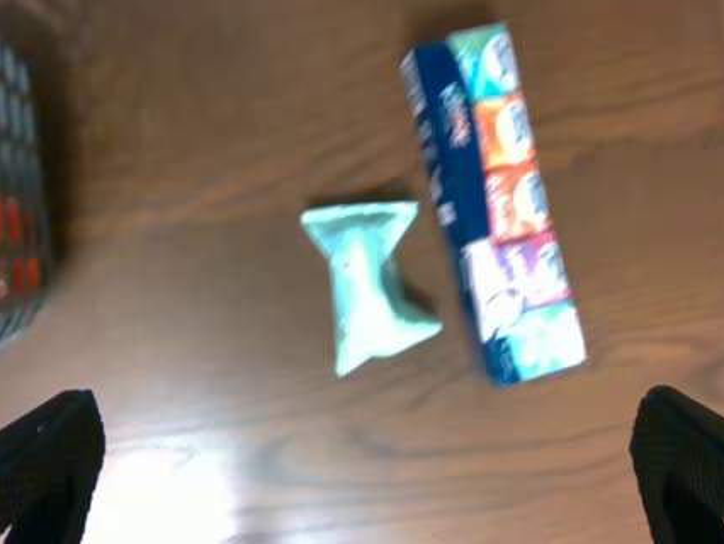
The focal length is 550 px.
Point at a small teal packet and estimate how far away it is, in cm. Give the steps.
Pixel: (369, 288)
Opposite edges: (354, 192), (392, 354)
Apparent size = sqrt((392 - 354)**2 + (354 - 192)**2) = 166 px
Actual size ~ 13.4 cm
Depth = focal length * actual size / apparent size = 550 * 13.4 / 166 = 44.4 cm
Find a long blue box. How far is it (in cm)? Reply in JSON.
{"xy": [497, 206], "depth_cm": 40.8}
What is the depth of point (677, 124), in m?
0.49
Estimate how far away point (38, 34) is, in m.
0.43
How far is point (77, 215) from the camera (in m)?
0.43
